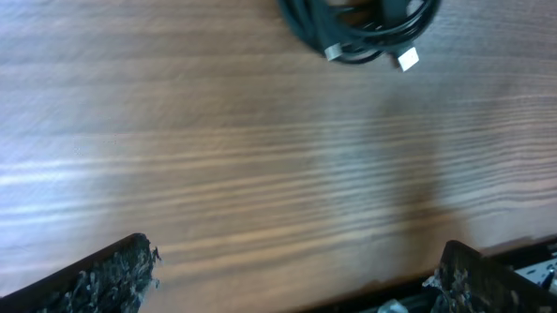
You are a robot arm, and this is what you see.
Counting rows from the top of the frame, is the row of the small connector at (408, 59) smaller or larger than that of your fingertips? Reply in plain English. The row number is smaller for the small connector at (408, 59).
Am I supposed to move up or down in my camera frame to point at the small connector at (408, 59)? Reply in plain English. The gripper should go up.
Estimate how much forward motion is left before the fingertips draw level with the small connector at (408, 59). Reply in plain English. 14.3 cm in the pointing direction.
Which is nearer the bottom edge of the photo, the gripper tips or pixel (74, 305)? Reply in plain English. Pixel (74, 305) is closer to the bottom edge than the gripper tips.
